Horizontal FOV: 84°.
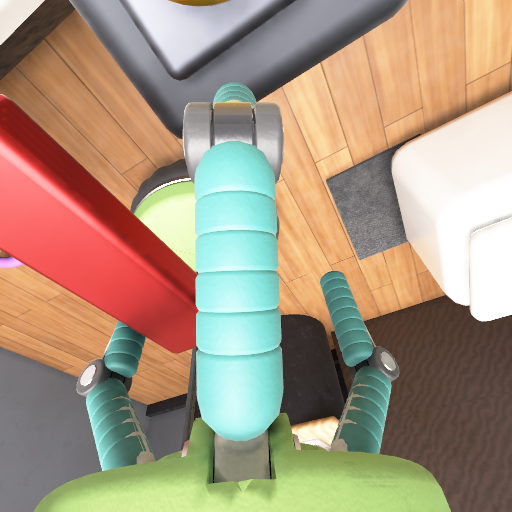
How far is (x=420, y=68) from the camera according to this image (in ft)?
2.856

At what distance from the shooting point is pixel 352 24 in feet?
0.326

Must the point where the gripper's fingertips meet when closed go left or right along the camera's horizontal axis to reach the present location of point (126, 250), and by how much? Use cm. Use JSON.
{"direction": "left", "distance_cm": 3.3}

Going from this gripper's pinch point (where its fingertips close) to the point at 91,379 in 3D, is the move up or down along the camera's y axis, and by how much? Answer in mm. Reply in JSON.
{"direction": "down", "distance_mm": 55}

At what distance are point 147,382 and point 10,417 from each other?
0.842 metres

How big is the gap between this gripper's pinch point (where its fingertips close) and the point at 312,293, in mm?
1532

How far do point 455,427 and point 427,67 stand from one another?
149.6cm

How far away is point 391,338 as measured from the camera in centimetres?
168.5

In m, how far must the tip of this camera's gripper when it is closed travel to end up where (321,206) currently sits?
1.127

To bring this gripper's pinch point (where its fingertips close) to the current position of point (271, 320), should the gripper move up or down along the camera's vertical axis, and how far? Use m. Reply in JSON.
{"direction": "down", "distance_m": 0.018}

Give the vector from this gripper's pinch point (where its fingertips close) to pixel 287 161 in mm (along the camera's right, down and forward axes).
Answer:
(126, -346, 922)

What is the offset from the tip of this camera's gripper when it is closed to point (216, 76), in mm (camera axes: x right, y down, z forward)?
(-7, -60, -26)

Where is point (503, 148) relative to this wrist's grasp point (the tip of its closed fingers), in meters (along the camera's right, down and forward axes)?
(0.674, -0.281, 0.625)

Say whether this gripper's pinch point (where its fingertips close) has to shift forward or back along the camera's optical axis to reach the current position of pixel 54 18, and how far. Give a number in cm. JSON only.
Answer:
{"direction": "forward", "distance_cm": 54.2}

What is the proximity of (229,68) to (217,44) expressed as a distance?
13mm

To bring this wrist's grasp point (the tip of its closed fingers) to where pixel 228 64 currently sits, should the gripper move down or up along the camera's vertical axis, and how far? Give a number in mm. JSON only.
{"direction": "up", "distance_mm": 63}

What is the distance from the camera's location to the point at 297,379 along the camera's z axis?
145.5 centimetres

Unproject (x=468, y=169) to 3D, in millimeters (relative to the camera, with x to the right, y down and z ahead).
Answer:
(582, -237, 771)

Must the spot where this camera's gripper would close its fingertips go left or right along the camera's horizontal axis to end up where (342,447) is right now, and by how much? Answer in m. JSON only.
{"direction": "right", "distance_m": 0.034}

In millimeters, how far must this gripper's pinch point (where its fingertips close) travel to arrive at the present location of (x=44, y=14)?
834
